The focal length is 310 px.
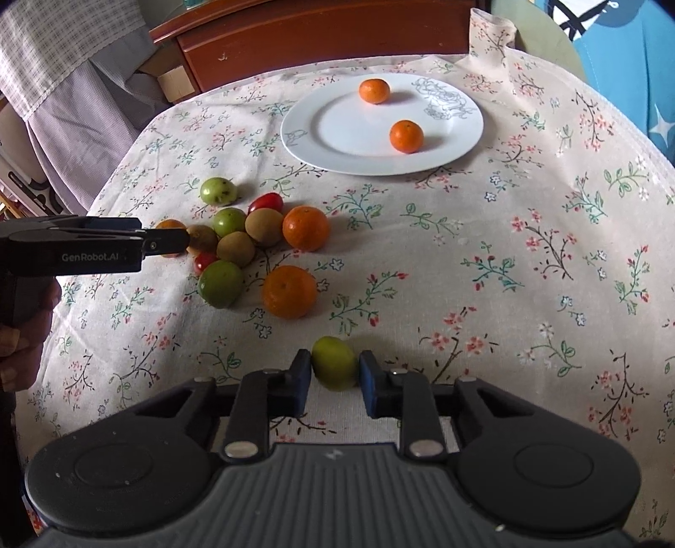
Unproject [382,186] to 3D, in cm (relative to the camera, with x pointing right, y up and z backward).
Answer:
(3.9, 7.8, -23.9)

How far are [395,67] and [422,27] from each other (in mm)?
76

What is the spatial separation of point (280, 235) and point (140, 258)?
0.10 m

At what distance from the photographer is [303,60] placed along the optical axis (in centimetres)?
37.1

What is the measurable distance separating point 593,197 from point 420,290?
176mm

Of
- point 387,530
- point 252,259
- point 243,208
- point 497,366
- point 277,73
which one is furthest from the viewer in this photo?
point 277,73

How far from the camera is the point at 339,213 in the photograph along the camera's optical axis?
0.23m

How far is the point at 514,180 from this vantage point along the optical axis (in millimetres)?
213

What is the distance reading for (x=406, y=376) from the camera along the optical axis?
9.6 centimetres

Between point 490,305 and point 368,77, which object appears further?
point 368,77

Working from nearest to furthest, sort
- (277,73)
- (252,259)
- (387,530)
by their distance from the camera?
1. (387,530)
2. (252,259)
3. (277,73)

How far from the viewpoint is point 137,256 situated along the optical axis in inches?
6.22

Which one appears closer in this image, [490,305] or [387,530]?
[387,530]

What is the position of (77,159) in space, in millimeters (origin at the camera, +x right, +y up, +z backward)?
(-582, 284, -495)

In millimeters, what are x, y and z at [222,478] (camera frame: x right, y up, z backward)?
(-20, -36, -47)

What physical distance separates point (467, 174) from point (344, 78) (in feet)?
0.75

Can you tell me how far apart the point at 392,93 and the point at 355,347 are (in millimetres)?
296

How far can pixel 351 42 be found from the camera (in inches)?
13.48

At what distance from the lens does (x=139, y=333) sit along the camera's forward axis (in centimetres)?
21.4

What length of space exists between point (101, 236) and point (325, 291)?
0.14 metres

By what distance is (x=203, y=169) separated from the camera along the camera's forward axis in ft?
1.02

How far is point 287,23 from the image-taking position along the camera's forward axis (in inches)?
12.43

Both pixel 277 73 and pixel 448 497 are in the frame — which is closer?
pixel 448 497
